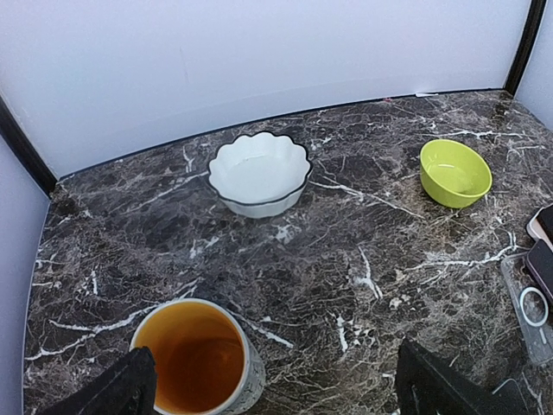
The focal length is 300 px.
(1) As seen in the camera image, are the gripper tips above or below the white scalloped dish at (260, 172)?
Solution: below
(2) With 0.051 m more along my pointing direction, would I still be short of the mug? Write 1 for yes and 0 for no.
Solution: 1
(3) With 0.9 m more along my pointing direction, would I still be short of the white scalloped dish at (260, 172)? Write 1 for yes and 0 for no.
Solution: 0
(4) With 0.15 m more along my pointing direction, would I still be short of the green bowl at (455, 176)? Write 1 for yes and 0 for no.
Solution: 1
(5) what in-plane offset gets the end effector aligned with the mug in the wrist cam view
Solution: 0.062 m to the left and 0.168 m down
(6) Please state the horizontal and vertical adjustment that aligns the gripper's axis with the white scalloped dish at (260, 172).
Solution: 0.018 m to the left and 0.039 m down
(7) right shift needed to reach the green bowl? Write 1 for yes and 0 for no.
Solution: 1
